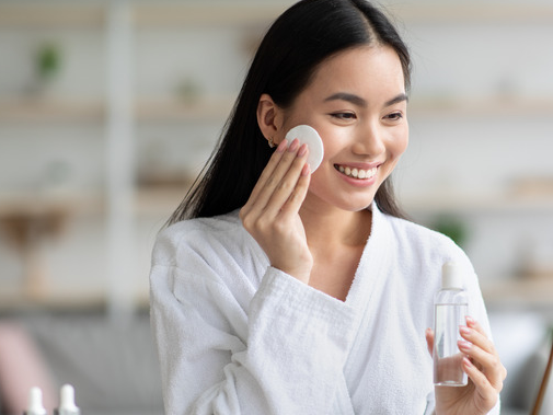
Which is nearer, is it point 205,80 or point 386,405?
point 386,405

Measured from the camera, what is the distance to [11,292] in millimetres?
5227

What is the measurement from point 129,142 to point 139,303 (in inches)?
33.4

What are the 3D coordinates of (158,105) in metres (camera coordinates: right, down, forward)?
(-0.60, -0.52, 5.13)

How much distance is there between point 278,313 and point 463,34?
13.4 feet

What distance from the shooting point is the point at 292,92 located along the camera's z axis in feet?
4.99

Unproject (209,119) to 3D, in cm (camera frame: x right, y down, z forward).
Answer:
(-35, -46, 524)

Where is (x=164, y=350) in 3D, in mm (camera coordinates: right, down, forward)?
(-166, 213, 1496)

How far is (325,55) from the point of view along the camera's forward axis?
149 centimetres

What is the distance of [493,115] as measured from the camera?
5207mm

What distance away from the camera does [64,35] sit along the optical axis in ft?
17.5

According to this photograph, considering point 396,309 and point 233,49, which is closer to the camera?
point 396,309

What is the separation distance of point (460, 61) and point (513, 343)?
5.86 ft

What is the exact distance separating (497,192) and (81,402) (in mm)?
2374

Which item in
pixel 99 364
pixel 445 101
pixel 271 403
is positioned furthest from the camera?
pixel 445 101

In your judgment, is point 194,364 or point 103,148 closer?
point 194,364

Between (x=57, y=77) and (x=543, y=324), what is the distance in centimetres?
280

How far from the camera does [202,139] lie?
5.27 m

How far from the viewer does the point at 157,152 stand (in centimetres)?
526

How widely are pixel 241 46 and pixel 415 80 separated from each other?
0.93 meters

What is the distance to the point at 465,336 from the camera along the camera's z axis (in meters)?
1.24

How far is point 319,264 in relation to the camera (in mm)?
1643

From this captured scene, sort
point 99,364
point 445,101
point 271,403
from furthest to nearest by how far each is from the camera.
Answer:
point 445,101, point 99,364, point 271,403
